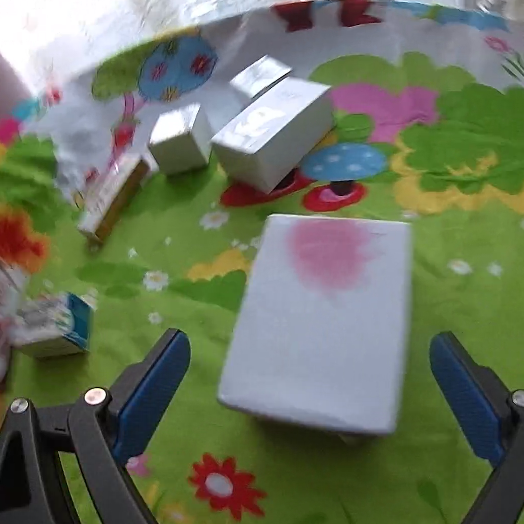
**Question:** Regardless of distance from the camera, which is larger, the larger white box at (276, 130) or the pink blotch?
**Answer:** the larger white box

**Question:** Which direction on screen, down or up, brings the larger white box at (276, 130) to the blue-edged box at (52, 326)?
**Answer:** down

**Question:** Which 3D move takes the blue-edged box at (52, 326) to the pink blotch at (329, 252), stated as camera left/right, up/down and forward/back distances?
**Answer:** 17.8 centimetres right, 5.1 centimetres up, 1.7 centimetres back

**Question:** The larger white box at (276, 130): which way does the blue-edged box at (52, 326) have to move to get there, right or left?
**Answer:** right

